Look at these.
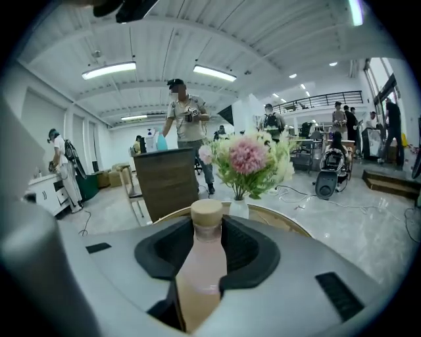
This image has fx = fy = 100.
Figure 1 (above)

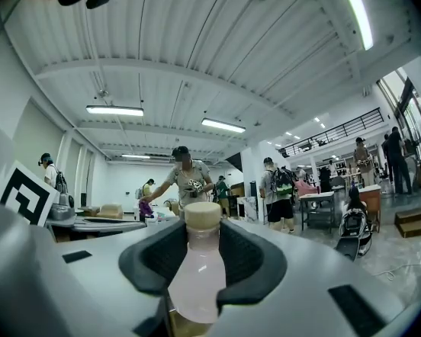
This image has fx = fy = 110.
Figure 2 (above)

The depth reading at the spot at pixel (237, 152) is 478 cm.
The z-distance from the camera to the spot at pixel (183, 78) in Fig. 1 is 226 cm.
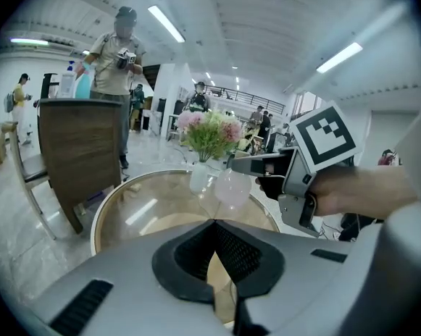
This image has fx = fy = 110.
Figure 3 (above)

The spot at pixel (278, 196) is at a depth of 14 cm.
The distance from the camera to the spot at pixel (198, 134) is 34 cm.
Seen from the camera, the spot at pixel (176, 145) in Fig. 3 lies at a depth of 278 cm.
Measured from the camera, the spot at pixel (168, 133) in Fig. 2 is 299 cm away.
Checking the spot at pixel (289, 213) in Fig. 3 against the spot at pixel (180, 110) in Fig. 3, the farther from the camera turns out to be the spot at pixel (180, 110) in Fig. 3.
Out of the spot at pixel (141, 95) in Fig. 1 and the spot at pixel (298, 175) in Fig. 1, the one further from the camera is the spot at pixel (141, 95) in Fig. 1.
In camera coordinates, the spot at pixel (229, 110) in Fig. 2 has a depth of 244 cm.
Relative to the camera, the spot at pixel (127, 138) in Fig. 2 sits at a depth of 325 cm.
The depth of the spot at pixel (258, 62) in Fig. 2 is 127 cm.
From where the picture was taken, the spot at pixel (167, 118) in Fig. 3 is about 311 cm away.
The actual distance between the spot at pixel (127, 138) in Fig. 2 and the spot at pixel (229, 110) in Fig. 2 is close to 334 cm.
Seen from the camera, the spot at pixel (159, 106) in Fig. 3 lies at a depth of 335 cm.
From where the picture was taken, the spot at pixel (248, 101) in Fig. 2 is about 217 cm away.
